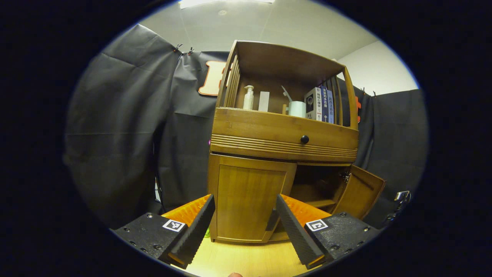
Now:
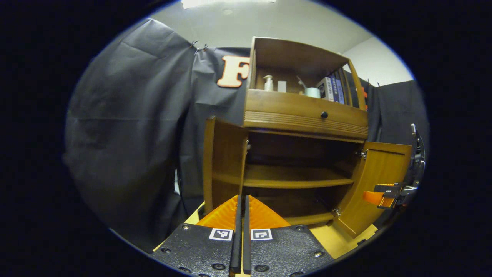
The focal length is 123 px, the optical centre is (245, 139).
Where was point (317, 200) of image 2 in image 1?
hidden
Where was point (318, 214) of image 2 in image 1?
hidden
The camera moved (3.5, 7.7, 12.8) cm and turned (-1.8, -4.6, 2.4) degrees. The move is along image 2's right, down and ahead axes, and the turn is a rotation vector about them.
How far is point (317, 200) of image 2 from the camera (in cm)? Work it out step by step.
Same point in image 1: hidden, so can't triangulate
Estimated depth ~ 61.3 cm
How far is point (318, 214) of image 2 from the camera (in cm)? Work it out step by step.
Same point in image 1: hidden, so can't triangulate
Estimated depth ~ 46.2 cm
